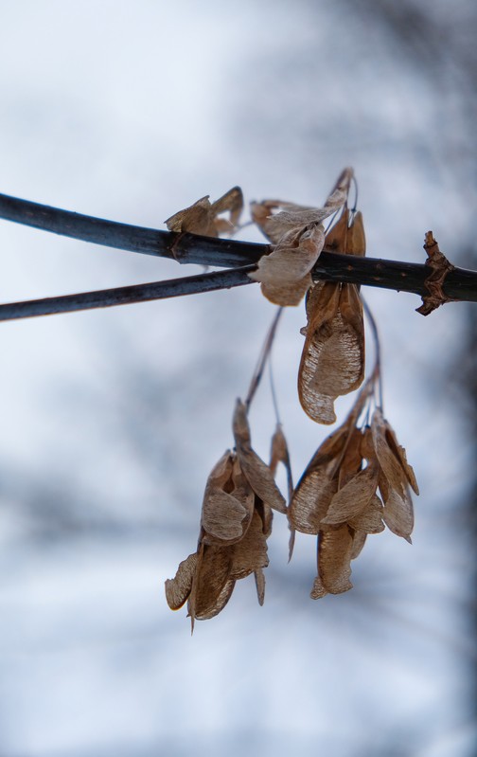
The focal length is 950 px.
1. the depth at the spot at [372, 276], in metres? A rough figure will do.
Estimated at 0.15 m.
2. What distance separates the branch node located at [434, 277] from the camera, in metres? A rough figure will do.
The branch node located at [434, 277] sits about 0.15 m away.
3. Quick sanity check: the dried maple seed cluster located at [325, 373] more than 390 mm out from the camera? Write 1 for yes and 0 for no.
0
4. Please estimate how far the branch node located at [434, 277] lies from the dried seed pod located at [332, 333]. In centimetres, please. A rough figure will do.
Looks like 2 cm.
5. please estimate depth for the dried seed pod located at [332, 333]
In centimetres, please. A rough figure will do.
I'd say 16 cm.
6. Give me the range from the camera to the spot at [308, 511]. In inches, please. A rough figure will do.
Approximately 7 in.
